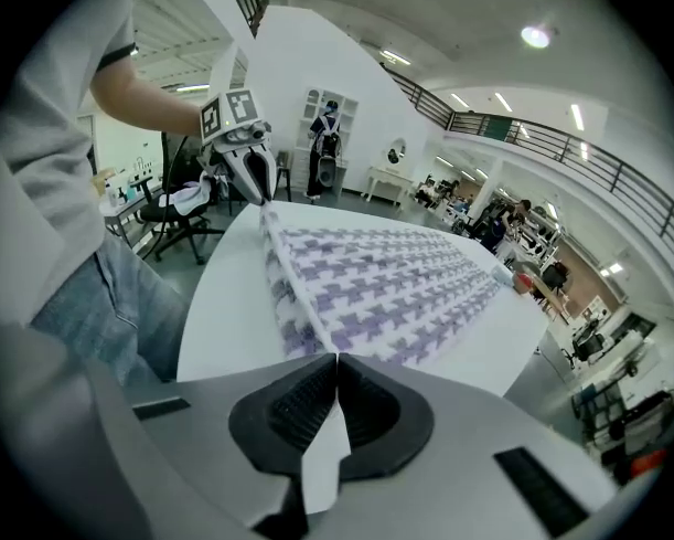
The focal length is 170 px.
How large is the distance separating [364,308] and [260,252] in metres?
0.20

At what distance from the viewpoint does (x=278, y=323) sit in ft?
0.61

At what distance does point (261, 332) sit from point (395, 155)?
172.24 inches

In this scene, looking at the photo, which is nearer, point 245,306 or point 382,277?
point 245,306

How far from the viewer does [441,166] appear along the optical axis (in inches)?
177.87

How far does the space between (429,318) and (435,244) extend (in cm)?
36.1

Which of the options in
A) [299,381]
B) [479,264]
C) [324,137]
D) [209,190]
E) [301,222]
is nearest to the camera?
[299,381]

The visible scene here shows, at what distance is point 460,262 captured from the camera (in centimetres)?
46.7

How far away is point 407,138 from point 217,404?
4.61 m

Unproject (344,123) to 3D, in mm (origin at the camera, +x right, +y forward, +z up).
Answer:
(147, 2659, 2901)

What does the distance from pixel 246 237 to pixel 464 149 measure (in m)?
6.24

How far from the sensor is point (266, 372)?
7.5 cm

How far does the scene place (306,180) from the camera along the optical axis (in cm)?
279.7

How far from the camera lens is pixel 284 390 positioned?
62mm

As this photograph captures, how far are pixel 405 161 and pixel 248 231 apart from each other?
4390 mm

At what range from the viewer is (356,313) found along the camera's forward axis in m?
0.22

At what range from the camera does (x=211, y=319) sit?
0.17 metres

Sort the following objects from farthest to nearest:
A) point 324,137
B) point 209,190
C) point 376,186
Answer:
point 376,186 → point 324,137 → point 209,190

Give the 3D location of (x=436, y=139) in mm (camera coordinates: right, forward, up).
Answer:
(3111, 3970, 4111)

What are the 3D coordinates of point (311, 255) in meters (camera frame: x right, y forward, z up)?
(-0.045, 0.292, 0.026)

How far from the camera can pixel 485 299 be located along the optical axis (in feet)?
1.13

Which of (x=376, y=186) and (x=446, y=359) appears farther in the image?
(x=376, y=186)

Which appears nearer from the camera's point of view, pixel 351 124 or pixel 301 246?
pixel 301 246
